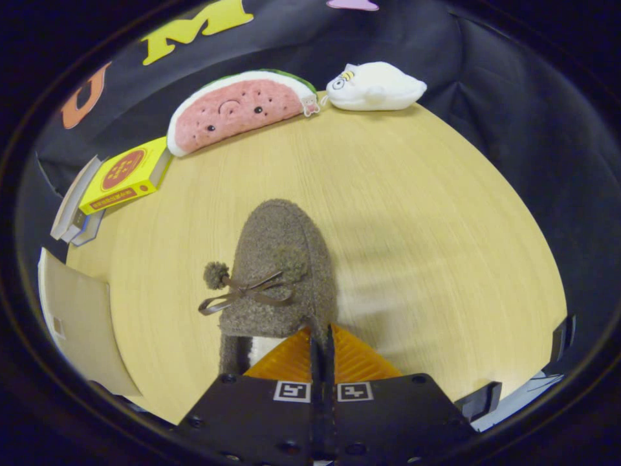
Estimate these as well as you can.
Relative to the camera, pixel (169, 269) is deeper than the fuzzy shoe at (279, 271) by 7 cm.
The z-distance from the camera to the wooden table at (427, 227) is 20 cm.
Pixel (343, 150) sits 29 cm from the camera.
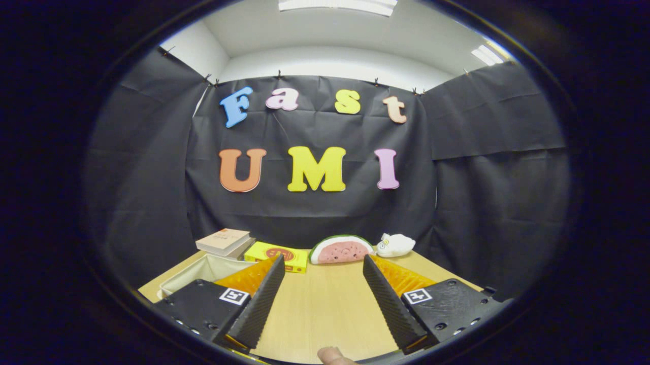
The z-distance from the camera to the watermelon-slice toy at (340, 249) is 67 cm.
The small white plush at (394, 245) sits 69 cm from the camera.
